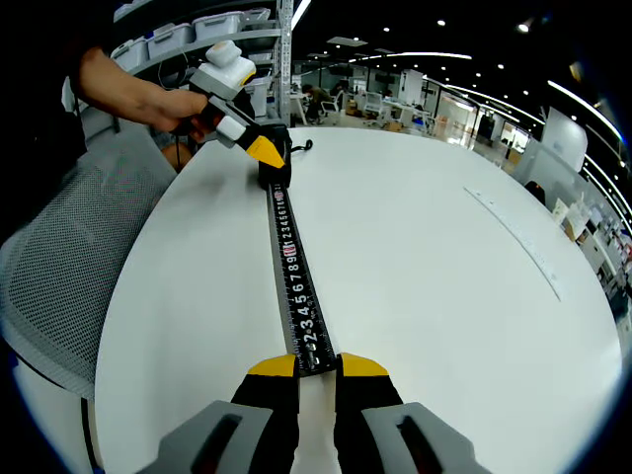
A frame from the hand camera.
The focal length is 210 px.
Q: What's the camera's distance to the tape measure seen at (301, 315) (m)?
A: 0.132 m
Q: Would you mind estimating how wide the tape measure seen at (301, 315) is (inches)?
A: 1.0 in
